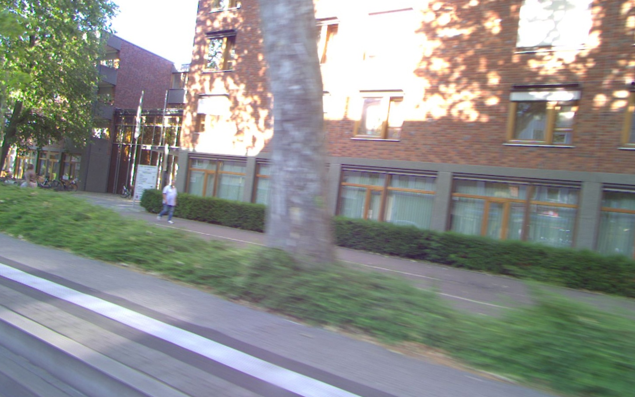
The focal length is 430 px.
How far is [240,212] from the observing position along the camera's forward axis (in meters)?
17.8

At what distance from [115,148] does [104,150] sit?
1004 millimetres

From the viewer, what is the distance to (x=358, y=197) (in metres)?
17.9

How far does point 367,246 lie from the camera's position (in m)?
14.9

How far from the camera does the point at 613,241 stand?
44.3 feet

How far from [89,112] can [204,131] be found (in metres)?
17.6

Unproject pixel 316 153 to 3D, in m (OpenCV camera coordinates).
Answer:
(-0.01, -0.54, 5.38)

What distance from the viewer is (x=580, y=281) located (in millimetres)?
11793

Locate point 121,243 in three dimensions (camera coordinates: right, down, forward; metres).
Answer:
(-3.03, 0.67, 6.60)

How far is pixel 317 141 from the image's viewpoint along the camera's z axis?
5384 millimetres

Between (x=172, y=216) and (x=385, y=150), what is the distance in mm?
8783

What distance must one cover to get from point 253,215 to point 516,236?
9709 millimetres

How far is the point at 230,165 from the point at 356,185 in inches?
281

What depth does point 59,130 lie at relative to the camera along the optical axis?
34671 millimetres

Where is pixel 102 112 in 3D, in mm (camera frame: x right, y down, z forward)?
(-17689, -6834, 35350)

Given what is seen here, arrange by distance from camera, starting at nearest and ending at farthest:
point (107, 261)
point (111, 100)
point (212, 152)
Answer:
1. point (107, 261)
2. point (212, 152)
3. point (111, 100)

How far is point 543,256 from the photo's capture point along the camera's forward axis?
1246cm

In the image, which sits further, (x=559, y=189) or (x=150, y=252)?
(x=559, y=189)

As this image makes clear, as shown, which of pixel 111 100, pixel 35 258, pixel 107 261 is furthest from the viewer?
pixel 111 100

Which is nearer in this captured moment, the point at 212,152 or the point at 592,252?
the point at 592,252

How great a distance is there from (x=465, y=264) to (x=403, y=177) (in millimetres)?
4694

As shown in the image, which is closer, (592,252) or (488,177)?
(592,252)

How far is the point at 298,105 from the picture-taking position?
5.36 m
